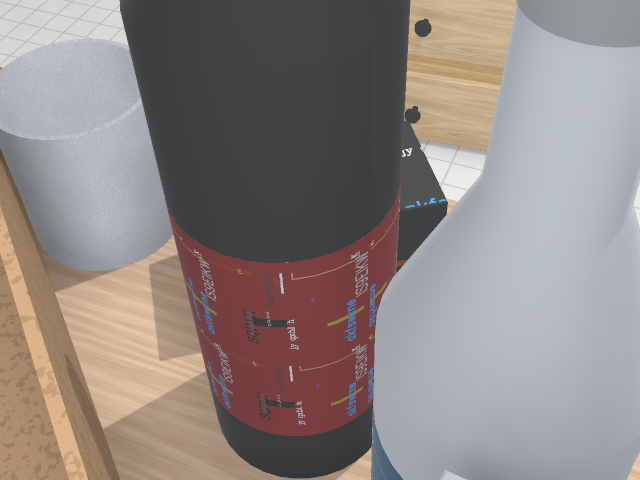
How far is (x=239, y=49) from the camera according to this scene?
218mm

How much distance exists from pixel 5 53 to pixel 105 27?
21.3 centimetres

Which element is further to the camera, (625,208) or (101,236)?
(101,236)

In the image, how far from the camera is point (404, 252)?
433 mm

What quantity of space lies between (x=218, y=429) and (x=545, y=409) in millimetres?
254

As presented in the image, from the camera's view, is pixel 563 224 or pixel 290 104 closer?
pixel 563 224

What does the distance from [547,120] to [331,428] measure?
0.786 feet

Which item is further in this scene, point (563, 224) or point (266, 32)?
point (266, 32)

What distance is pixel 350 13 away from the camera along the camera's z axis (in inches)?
8.73

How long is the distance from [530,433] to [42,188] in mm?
327

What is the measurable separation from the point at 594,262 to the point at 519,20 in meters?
0.054

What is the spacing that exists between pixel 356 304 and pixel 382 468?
78 mm

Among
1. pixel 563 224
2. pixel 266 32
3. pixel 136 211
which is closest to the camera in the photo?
pixel 563 224

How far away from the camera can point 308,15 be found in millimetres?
217

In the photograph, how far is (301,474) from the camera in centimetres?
38.7

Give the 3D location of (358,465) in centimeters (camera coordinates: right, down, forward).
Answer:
(1.8, 10.8, 39.3)

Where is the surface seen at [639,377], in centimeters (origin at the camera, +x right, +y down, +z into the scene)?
(7.3, 3.1, 18.7)

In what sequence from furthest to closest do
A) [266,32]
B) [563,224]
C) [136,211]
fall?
[136,211], [266,32], [563,224]

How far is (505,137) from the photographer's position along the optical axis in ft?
0.522

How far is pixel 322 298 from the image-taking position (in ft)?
0.963

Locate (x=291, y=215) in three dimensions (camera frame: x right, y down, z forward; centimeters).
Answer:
(-0.9, -0.8, 26.0)

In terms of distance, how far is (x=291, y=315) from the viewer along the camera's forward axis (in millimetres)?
297

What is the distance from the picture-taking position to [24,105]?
47.4cm
